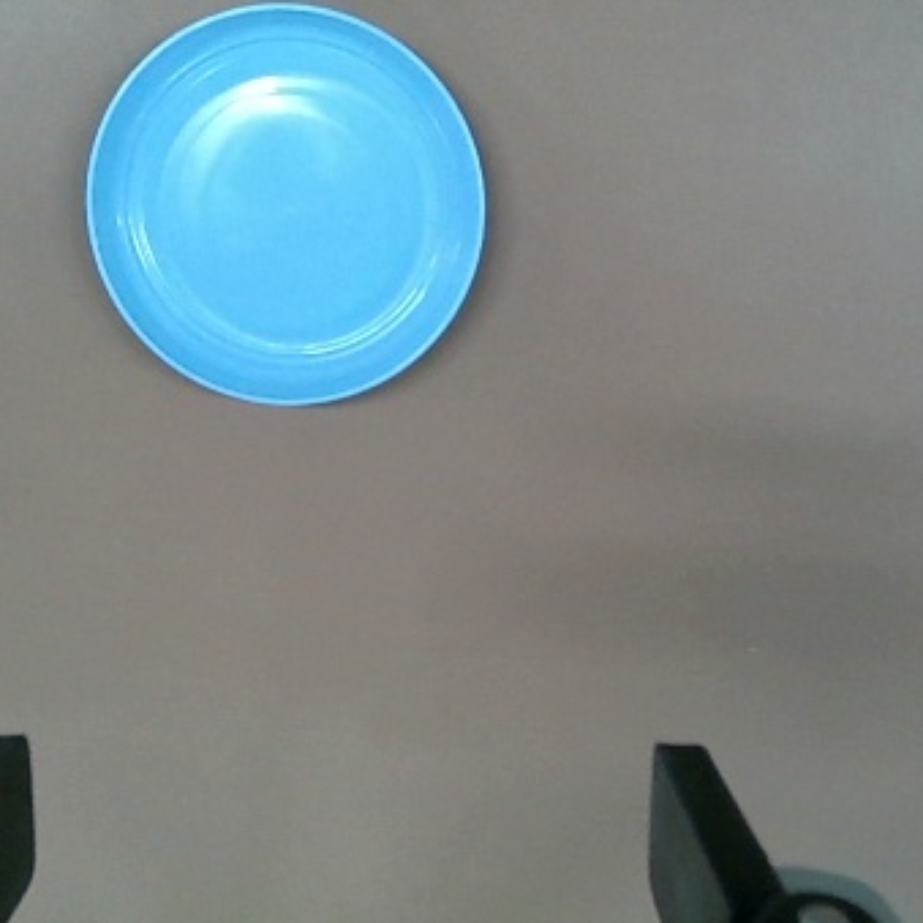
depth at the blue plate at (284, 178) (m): 0.54
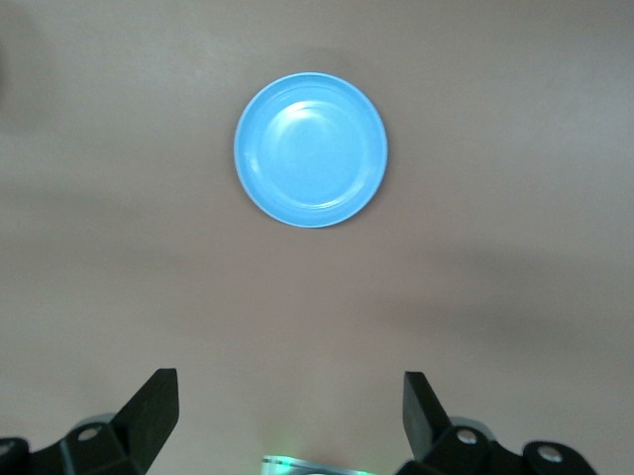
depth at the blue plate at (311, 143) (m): 0.52
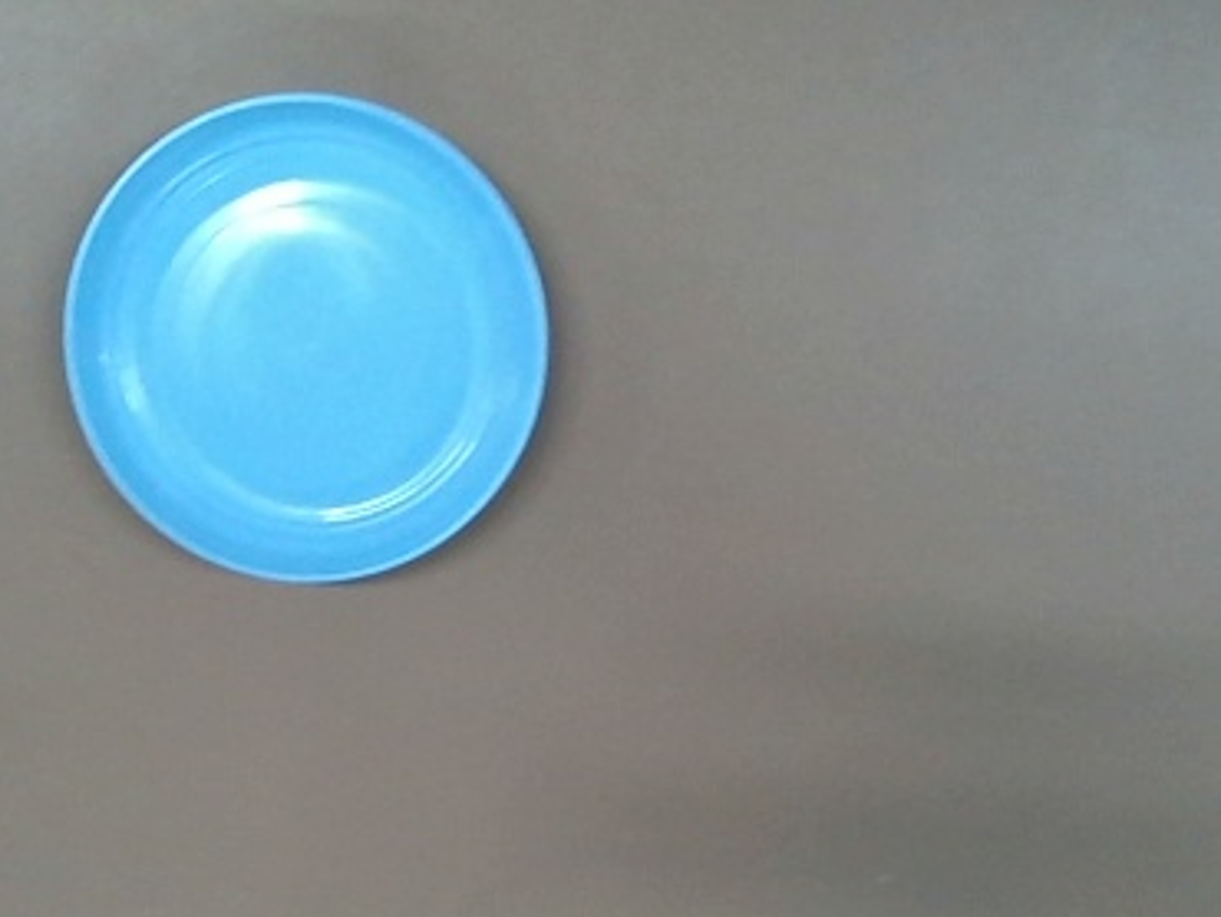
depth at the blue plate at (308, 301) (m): 0.54
